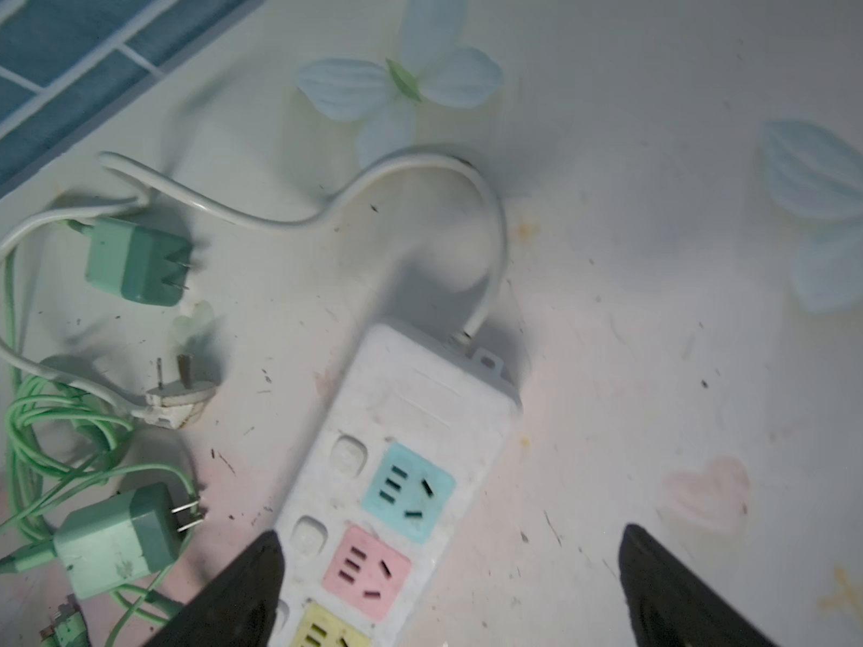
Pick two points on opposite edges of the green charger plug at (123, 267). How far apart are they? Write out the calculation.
True size ≈ 3.9 cm
Edge pixels: (115, 294), (136, 224)
Apparent size = √((136 − 115)² + (294 − 224)²) = 73 px
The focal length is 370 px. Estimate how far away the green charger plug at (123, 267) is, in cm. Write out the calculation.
Distance from the camera = focal length × true size ÷ apparent size = 370 × 3.9 ÷ 73 = 19.8 cm
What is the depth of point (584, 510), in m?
0.18
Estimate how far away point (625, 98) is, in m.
0.18
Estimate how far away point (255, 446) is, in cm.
22.1
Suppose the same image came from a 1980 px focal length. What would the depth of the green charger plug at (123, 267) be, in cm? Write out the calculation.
Distance from the camera = focal length × true size ÷ apparent size = 1980 × 3.9 ÷ 73 = 105.8 cm
